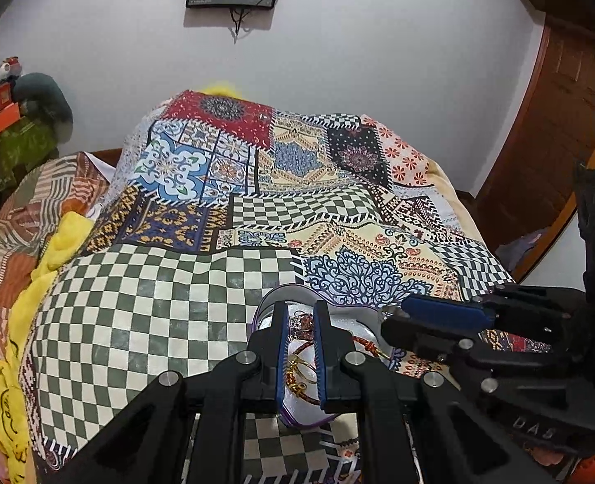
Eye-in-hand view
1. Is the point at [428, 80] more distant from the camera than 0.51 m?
Yes
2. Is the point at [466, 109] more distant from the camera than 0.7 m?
Yes
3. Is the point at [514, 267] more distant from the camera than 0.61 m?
Yes
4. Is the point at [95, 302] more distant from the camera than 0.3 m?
No
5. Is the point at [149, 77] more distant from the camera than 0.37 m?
Yes
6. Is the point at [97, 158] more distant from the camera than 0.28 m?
Yes
